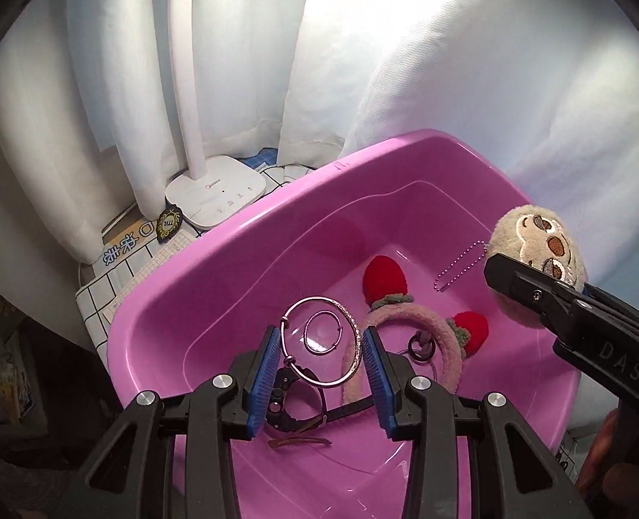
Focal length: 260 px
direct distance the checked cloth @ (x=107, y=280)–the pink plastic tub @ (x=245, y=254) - 30.0 centimeters
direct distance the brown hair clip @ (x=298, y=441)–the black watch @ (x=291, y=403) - 4.4 centimeters
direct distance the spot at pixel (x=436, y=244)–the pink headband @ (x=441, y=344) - 13.3 centimeters
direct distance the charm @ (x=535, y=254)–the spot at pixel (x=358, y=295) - 23.9 centimeters
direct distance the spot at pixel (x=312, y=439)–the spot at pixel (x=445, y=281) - 27.4 centimeters
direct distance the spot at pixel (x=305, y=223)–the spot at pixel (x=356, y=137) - 11.9 centimeters
